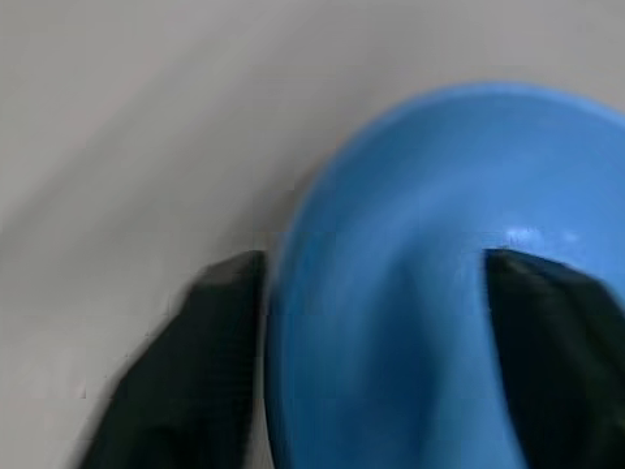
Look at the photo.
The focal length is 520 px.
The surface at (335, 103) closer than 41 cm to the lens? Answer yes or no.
Yes.

